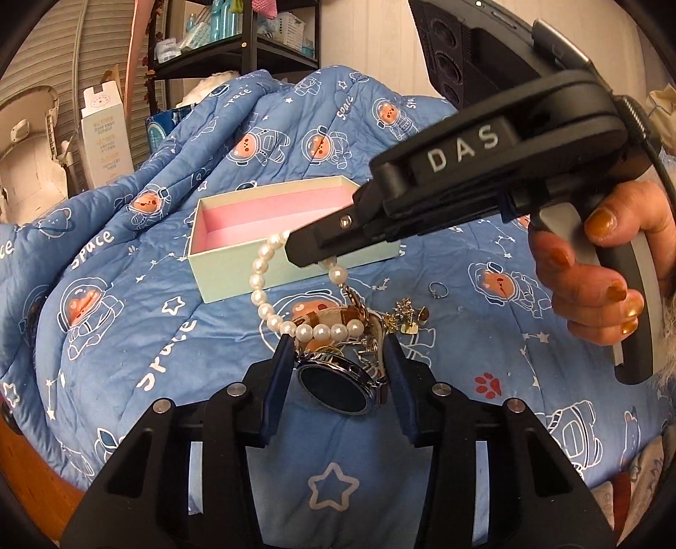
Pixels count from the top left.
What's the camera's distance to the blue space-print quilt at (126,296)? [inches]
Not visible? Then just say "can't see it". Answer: Depth: 7.4 in.
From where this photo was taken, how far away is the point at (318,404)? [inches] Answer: About 5.2 in.
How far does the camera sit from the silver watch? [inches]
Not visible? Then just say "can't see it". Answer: Roughly 4.4 in.
